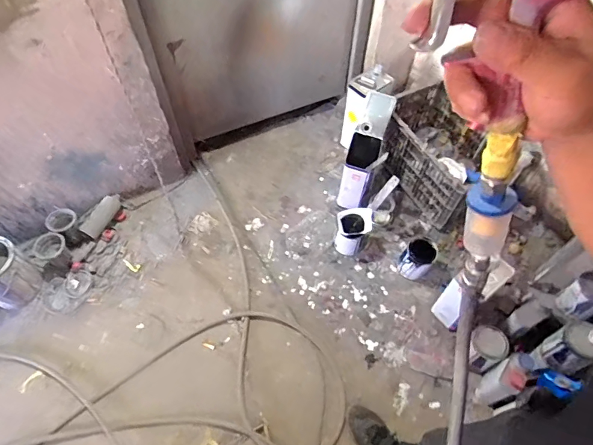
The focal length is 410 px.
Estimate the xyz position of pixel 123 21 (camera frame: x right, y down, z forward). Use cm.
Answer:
(-46.9, -54.4, 111.0)

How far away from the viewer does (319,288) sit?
1.473 metres

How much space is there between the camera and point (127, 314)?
4.607 feet

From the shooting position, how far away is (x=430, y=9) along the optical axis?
0.236 m

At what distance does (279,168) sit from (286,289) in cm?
67.5

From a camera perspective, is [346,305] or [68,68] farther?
[346,305]

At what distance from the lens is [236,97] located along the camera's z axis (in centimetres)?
169.6

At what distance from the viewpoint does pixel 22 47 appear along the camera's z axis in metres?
1.030

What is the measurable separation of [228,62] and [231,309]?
3.035 ft

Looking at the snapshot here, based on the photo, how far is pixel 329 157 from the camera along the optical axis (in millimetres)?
1865

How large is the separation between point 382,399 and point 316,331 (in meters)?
0.296

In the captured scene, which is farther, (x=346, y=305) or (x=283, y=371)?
(x=346, y=305)

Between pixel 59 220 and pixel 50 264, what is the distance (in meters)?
0.205

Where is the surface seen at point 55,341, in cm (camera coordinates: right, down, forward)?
(-80.7, 39.7, 136.7)

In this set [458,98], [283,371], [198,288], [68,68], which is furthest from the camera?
[198,288]

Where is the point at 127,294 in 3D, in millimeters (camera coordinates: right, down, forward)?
(-599, 256, 1448)

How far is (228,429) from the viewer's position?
1.222m

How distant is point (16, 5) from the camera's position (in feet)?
3.129

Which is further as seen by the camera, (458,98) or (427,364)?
(427,364)

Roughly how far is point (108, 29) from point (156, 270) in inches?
31.72

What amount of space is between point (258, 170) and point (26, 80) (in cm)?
99.0

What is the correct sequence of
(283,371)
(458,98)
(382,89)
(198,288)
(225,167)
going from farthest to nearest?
(225,167)
(382,89)
(198,288)
(283,371)
(458,98)

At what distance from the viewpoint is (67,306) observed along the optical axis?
4.670ft
